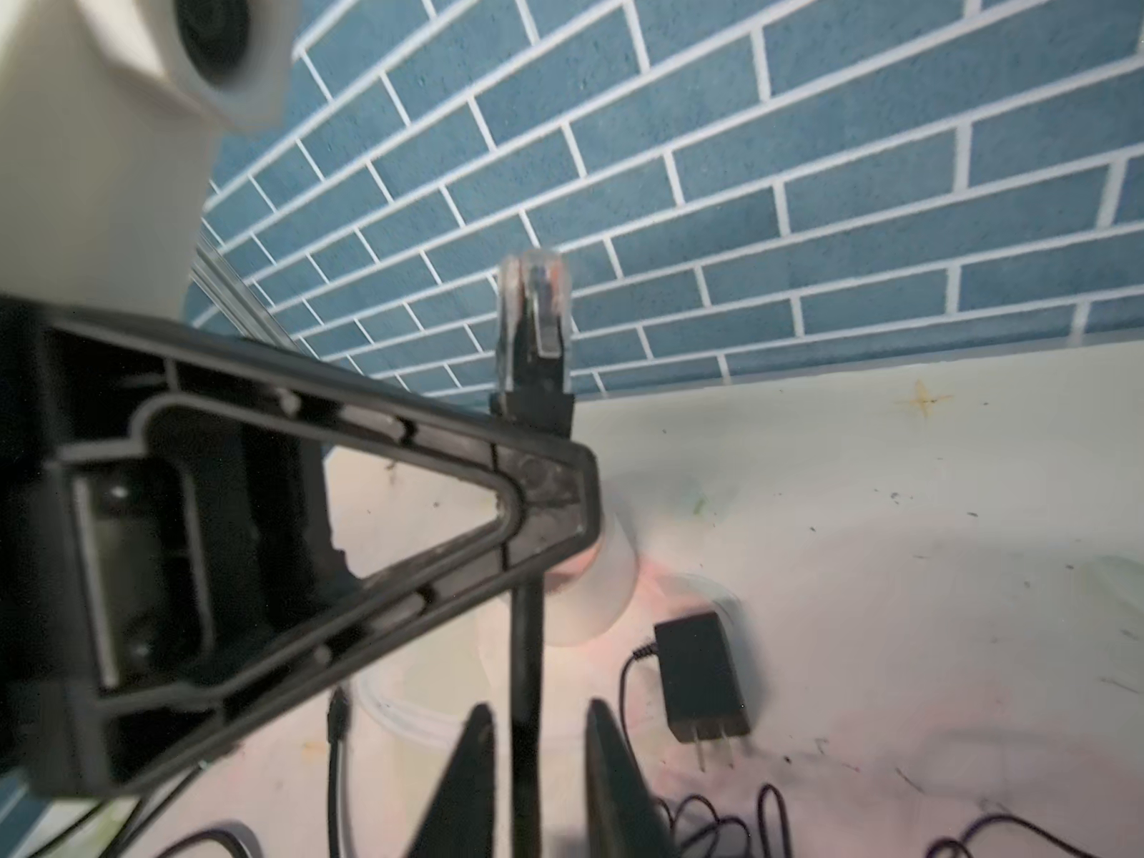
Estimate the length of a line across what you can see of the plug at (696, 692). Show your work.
Physical size ≈ 3.5 cm
Opposite edges: (664, 701), (737, 681)
Apparent size = √((737 - 664)² + (701 - 681)²) = 76 px
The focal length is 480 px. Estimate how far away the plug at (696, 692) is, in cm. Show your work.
Distance = focal length × physical size / apparent size = 480 × 3.5 / 76 = 22.1 cm
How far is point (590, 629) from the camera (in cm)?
29.6
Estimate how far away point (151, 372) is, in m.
0.069
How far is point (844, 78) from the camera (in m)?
0.271
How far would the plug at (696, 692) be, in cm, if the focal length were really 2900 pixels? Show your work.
Distance = focal length × physical size / apparent size = 2900 × 3.5 / 76 = 133.6 cm
